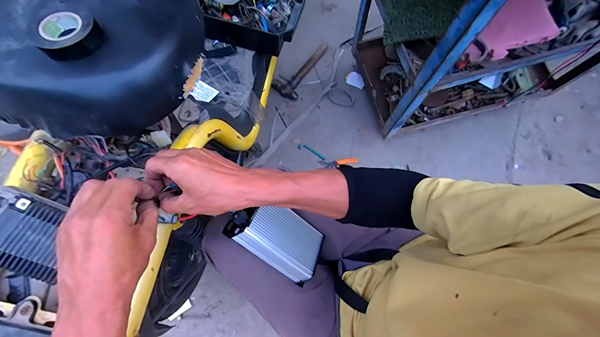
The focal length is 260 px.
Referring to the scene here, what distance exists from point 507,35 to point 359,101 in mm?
471

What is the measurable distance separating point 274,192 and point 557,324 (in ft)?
0.87

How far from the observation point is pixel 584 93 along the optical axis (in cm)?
104.3

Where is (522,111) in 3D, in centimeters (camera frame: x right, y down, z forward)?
(87.3, -22.3, 101.9)

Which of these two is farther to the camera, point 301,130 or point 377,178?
point 301,130

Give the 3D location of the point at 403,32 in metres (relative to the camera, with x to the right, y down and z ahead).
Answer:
(0.251, -0.330, 0.628)

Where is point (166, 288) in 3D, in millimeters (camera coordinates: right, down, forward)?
(-322, 291, 627)

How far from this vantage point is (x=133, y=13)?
0.965ft

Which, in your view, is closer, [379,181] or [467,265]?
[467,265]

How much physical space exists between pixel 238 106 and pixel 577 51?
0.87 metres

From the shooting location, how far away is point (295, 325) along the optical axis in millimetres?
465

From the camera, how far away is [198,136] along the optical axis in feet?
1.45

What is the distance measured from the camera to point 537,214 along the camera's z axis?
23.7cm

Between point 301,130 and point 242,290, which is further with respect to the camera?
point 301,130

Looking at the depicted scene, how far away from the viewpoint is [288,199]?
33.2 centimetres

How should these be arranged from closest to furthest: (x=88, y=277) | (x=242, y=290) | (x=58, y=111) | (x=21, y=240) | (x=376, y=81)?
(x=88, y=277) → (x=58, y=111) → (x=21, y=240) → (x=242, y=290) → (x=376, y=81)

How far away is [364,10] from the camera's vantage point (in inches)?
31.08

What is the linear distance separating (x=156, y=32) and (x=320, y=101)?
0.78 metres

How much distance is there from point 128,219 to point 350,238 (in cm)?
37.8

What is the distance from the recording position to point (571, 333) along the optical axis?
161 mm

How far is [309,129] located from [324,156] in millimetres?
121

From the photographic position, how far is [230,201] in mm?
320

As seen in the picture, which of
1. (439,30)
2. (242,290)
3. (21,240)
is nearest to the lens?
(21,240)
